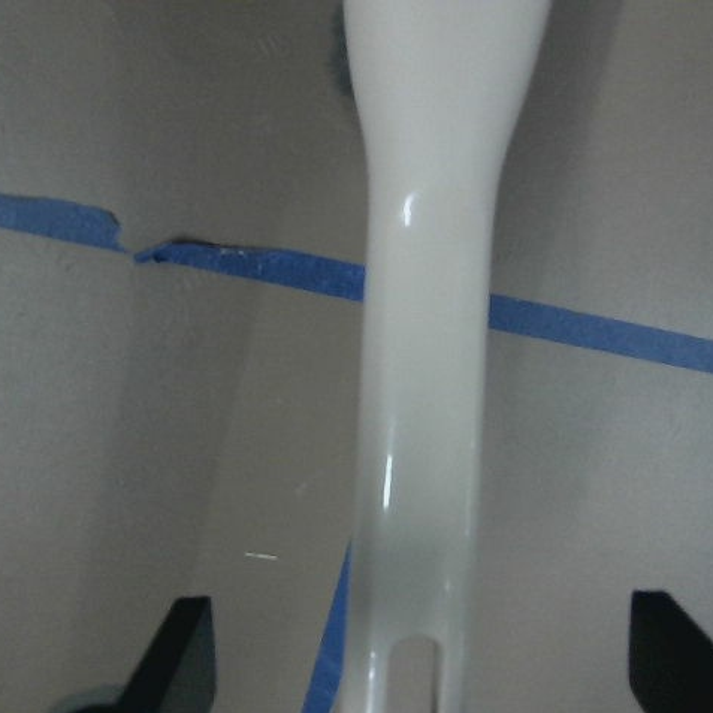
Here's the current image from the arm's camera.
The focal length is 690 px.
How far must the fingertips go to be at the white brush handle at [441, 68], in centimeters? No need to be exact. Estimated at 12 centimeters.
